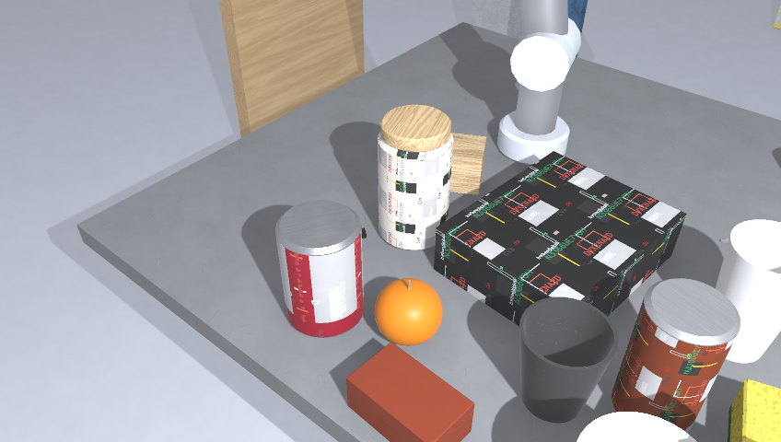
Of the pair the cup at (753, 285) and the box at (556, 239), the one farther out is the box.
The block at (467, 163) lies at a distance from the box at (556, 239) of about 0.168 metres.
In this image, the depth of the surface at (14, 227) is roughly 2.027 metres.
